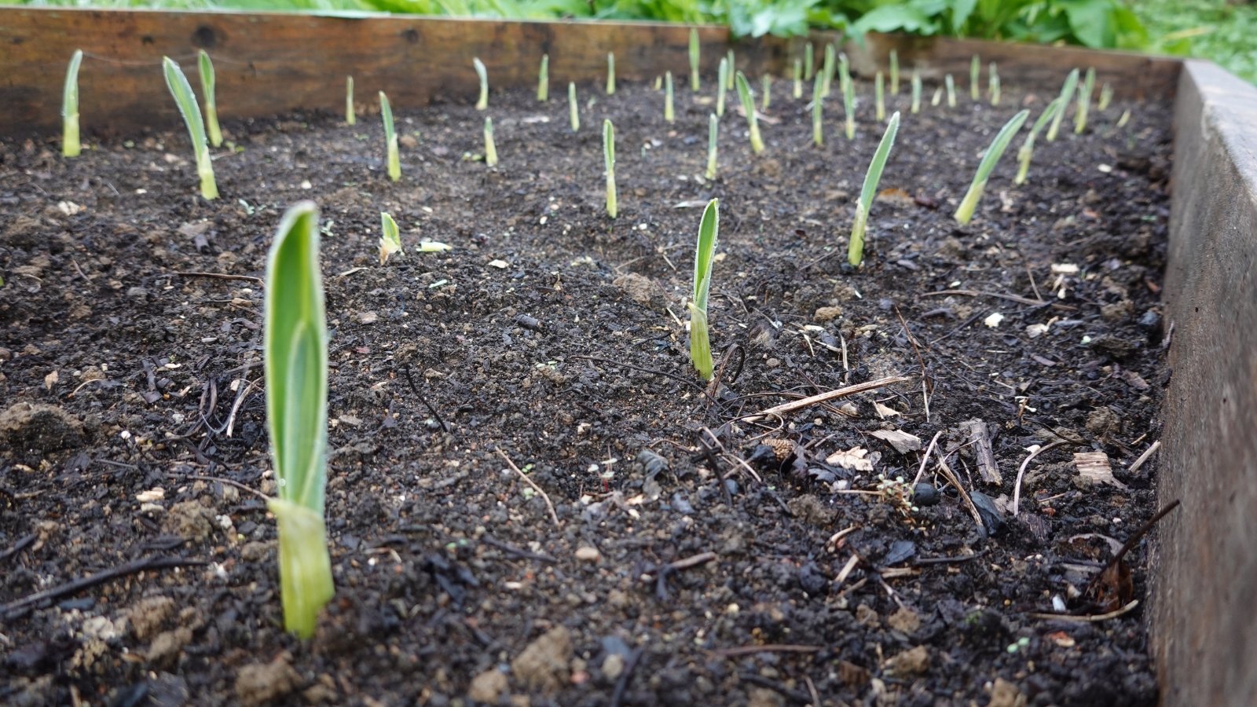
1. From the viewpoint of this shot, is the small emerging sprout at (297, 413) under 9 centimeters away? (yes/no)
no
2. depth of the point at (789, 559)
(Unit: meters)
Approximately 0.256 meters.
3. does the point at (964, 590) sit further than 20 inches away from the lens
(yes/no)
no
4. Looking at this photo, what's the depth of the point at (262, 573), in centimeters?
The camera is 24.1 centimeters from the point at (262, 573).
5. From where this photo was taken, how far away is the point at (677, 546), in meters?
0.256 meters, roughly.
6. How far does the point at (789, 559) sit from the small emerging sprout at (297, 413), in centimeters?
Around 13.6 centimeters.
